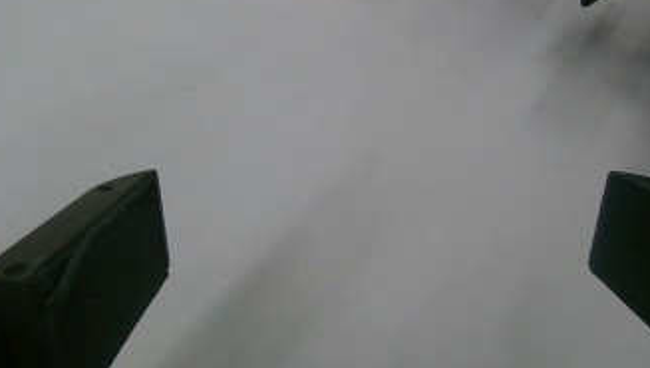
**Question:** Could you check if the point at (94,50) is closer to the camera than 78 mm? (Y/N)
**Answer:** N

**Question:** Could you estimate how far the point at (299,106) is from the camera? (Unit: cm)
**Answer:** 19.5 cm

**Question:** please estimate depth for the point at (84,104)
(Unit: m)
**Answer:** 0.173 m

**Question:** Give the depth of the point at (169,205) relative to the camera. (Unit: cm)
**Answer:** 16.0 cm

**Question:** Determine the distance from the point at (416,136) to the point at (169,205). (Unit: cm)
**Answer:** 11.2 cm

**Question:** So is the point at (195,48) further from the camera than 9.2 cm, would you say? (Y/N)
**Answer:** Y

